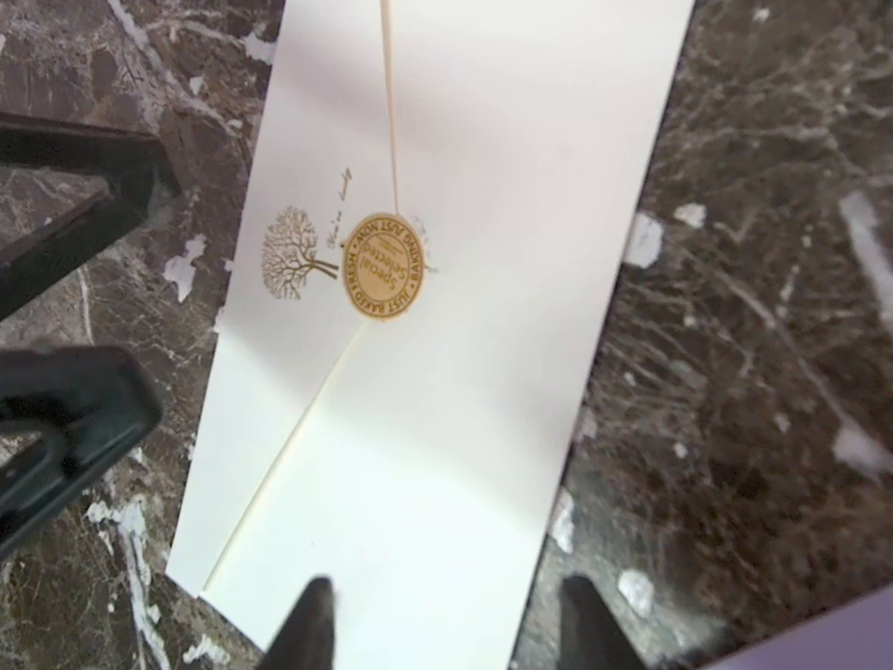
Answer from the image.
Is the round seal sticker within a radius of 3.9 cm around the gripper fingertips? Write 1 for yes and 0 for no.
0
